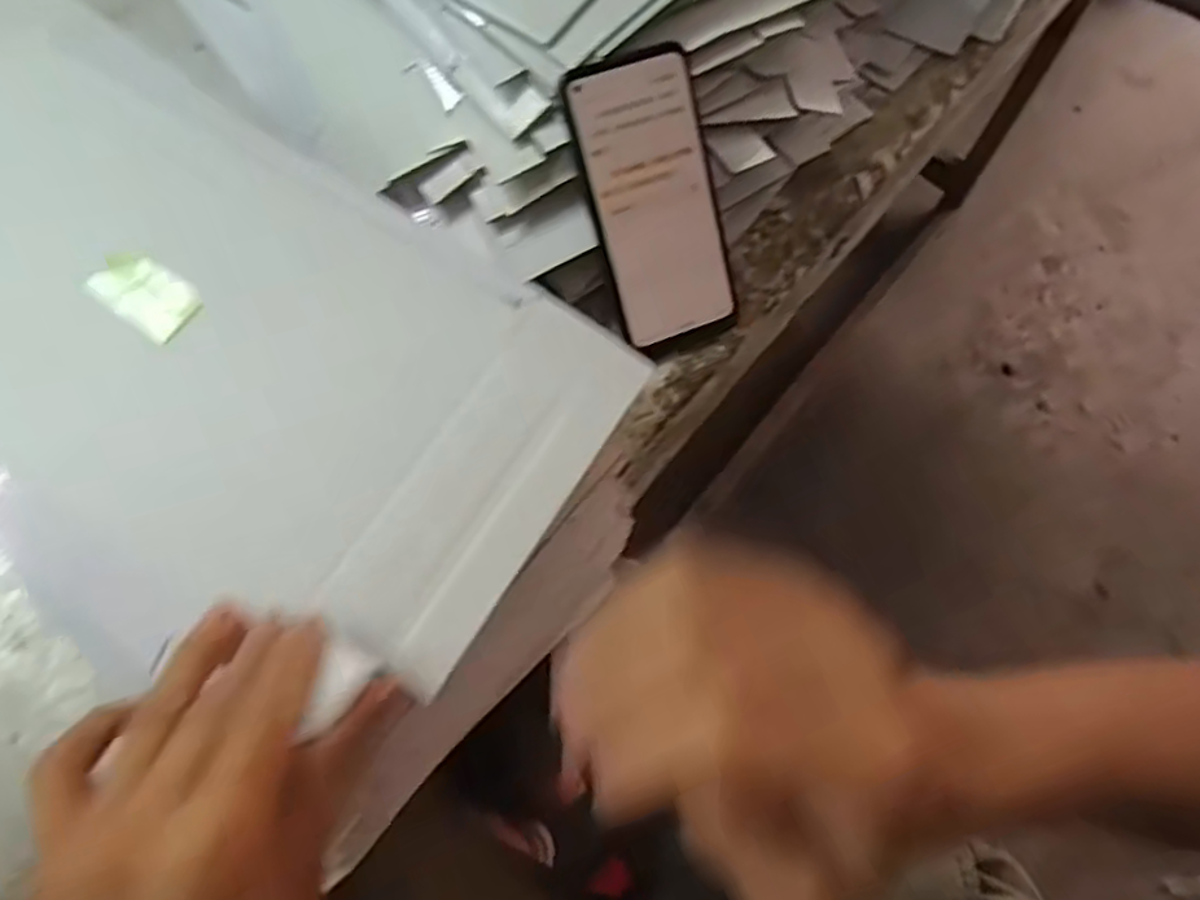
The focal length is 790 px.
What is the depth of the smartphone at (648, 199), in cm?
45.3
